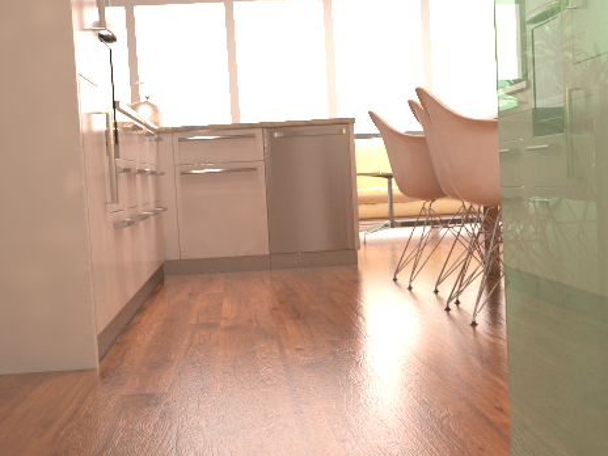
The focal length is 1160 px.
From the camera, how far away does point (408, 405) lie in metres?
2.72

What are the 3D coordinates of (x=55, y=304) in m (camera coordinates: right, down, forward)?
(-0.76, 0.23, 3.53)

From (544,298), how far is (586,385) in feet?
0.61

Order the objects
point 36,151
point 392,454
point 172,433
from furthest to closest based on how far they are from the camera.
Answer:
point 36,151, point 172,433, point 392,454

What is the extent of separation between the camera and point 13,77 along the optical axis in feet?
11.5

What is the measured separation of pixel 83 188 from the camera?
139 inches

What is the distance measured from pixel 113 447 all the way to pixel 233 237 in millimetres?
4619

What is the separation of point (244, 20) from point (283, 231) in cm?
549

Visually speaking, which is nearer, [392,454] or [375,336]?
[392,454]

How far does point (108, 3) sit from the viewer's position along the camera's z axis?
4.59 m

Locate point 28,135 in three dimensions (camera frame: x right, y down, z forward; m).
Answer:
(-0.83, -0.28, 3.51)

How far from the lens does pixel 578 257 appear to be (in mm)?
1309

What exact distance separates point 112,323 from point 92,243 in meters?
0.60

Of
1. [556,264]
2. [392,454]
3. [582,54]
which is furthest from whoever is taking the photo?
[392,454]

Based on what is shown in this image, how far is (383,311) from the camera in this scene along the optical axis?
4.62 m

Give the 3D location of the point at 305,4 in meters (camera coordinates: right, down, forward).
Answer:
(0.02, -2.31, 12.12)

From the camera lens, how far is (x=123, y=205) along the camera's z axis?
4.70m

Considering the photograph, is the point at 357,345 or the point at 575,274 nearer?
the point at 575,274

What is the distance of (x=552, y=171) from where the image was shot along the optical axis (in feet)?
4.59

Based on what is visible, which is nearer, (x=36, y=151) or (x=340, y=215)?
(x=36, y=151)

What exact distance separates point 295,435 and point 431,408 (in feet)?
1.25

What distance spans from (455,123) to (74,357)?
157cm

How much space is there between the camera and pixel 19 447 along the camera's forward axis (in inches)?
98.4
